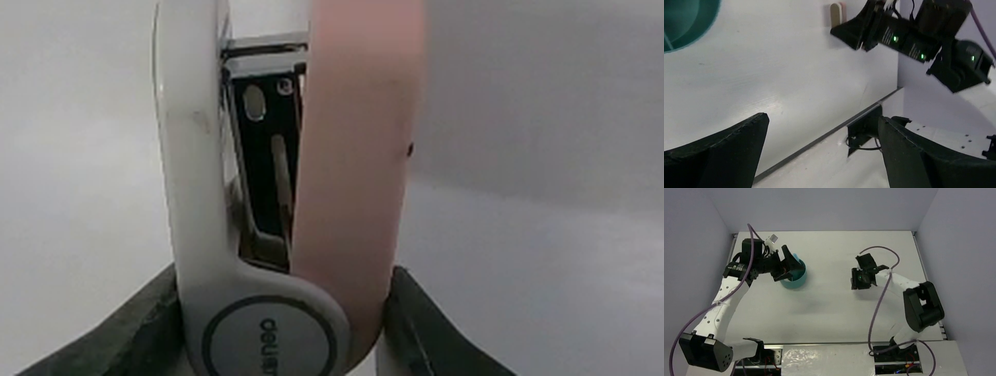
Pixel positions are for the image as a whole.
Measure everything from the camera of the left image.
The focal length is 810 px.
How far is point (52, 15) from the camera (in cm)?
16.5
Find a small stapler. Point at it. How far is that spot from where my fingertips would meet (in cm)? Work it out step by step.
Where the fingertips would meet: at (286, 285), depth ≈ 14.9 cm
Small stapler: at (362, 125), depth ≈ 11.3 cm
Ahead = object depth - fingertip depth = 11.3 - 14.9 = -3.6 cm
Right of the fingertips ≈ 1.2 cm
Down from the fingertips ≈ -2.7 cm
Straight-line distance = √(ahead² + right² + down²) = √((-3.6)² + 1.2² + (-2.7)²) = 4.7 cm
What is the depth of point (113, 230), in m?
0.184
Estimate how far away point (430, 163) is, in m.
0.163
